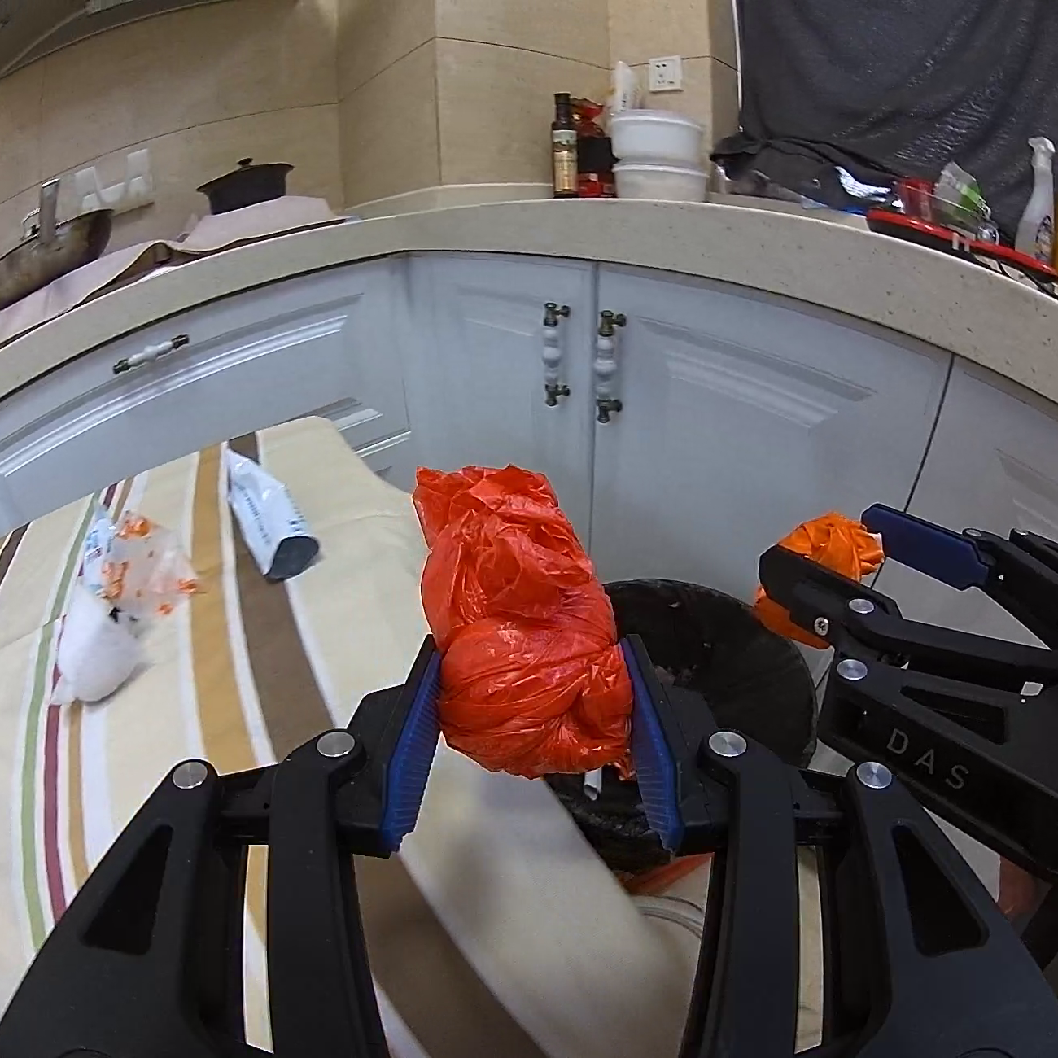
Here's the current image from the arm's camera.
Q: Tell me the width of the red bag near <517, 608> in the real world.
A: 4.0cm
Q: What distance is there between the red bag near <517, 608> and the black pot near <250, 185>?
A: 96.9cm
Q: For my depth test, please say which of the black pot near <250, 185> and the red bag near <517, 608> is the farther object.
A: The black pot
